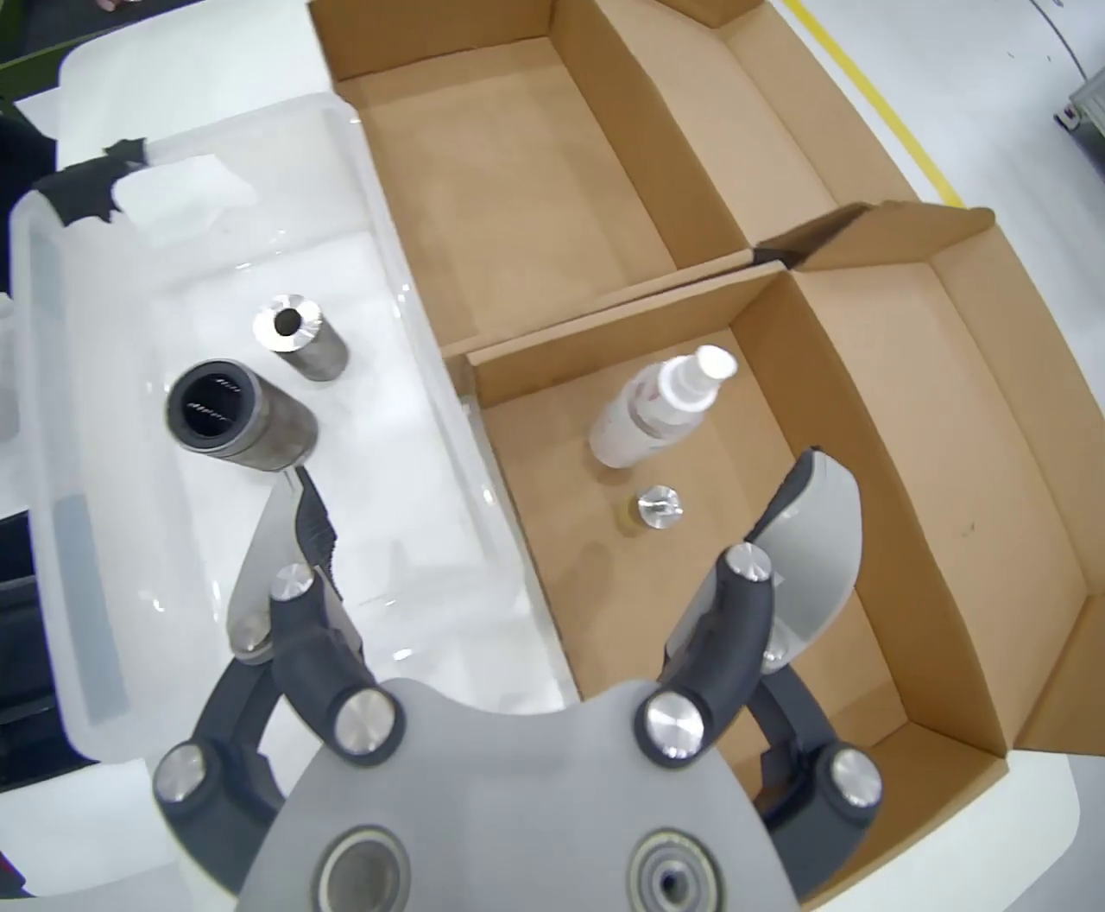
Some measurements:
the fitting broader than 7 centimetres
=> No
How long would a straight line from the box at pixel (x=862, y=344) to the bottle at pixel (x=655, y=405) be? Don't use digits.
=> Eighteen centimetres
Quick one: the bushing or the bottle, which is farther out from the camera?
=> The bushing
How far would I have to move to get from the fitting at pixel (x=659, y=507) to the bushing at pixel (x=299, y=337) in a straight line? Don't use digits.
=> Twenty-four centimetres
